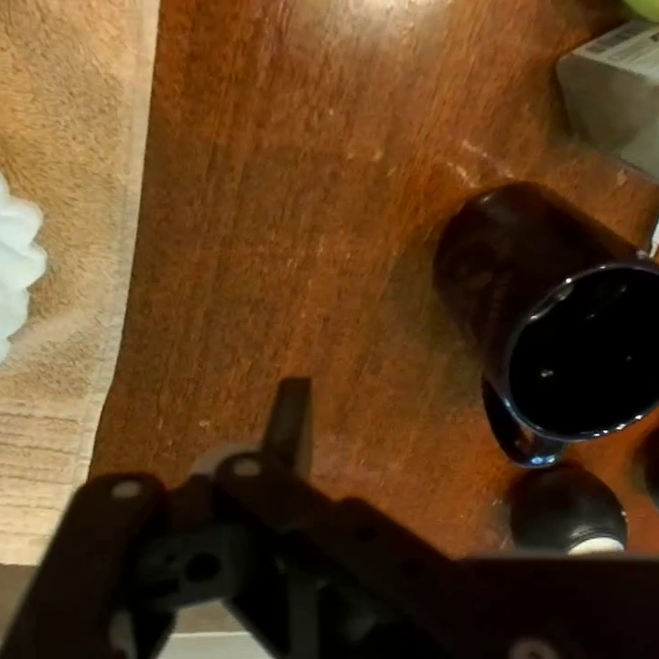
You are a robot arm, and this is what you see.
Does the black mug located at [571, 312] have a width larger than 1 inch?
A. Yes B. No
A.
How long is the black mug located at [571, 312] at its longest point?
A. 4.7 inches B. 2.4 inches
A.
